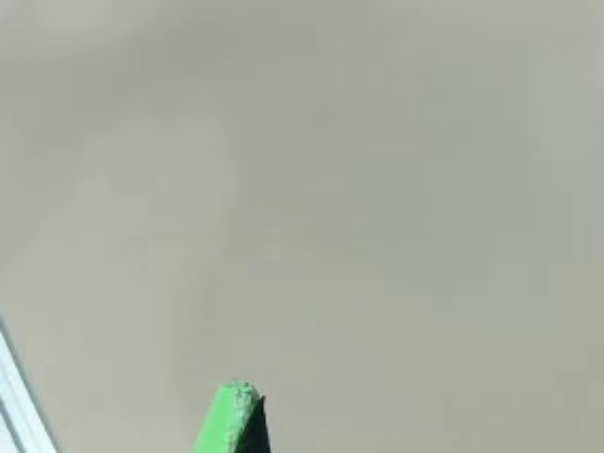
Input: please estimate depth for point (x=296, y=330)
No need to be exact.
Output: 34 centimetres
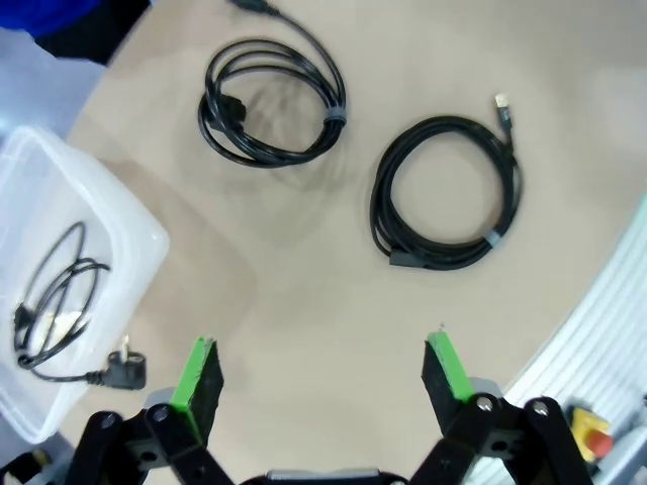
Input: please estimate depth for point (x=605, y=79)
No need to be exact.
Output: 30 centimetres
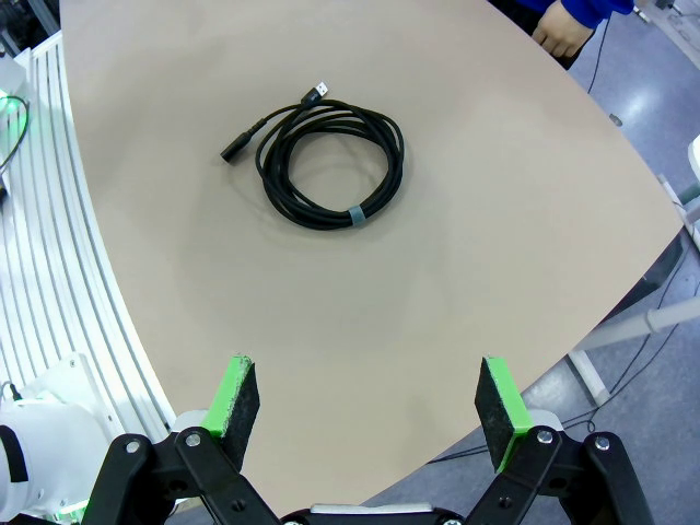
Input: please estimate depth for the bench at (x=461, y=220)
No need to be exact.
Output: 37 centimetres
